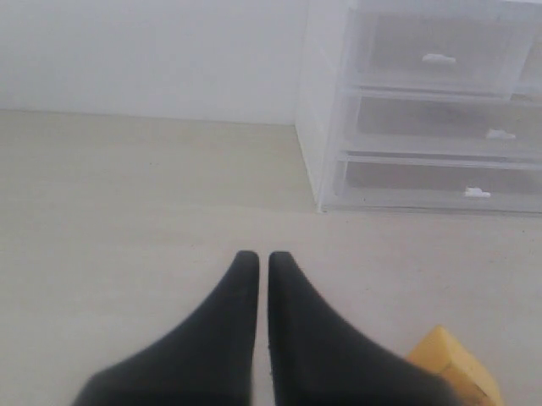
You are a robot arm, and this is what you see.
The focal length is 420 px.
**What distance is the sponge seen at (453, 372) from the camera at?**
Around 27.6 centimeters.

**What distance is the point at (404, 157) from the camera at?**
Around 47.2 centimeters.

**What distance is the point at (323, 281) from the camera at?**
Around 39.6 centimeters.

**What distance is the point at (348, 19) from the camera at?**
Around 38.9 centimeters.

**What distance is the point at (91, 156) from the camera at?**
Around 56.6 centimeters.

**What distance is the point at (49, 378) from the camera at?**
Around 29.5 centimeters.

